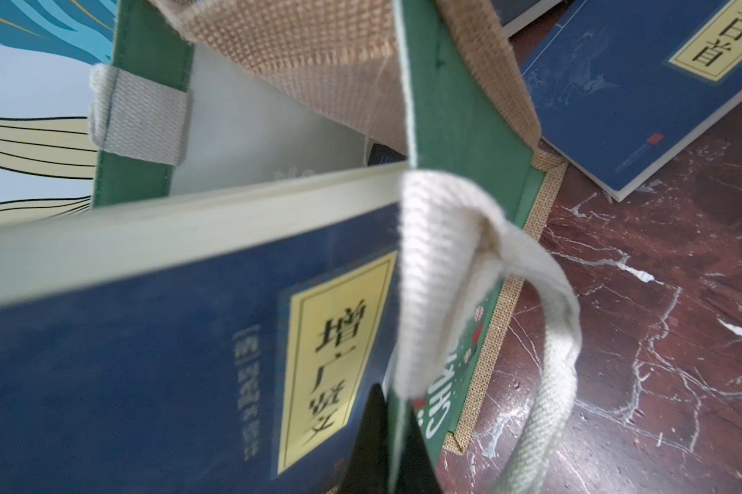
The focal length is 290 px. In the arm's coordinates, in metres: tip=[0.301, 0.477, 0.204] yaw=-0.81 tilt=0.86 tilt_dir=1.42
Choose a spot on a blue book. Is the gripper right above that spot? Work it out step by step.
Blue book: at (660, 49)
Where the gripper would land: (518, 332)
Error right in the picture ≈ 0.106 m
Error up in the picture ≈ 0.184 m
Picture right, in the arm's axes = (cos(yaw), sin(yaw)) = (cos(-0.81), sin(-0.81)) = (0.689, -0.724)
Picture up, in the arm's axes = (-sin(yaw), cos(yaw)) = (0.724, 0.689)
Move = error right * picture right + error up * picture up = 0.106 * (0.689, -0.724) + 0.184 * (0.724, 0.689) = (0.206, 0.050) m
New position = tip + move = (0.301, 0.477) + (0.206, 0.050) = (0.507, 0.527) m
Length of the move = sqrt(0.206^2 + 0.050^2) = 0.212 m
Lined up (within 0.02 m)? 0.212 >= 0.02, so no
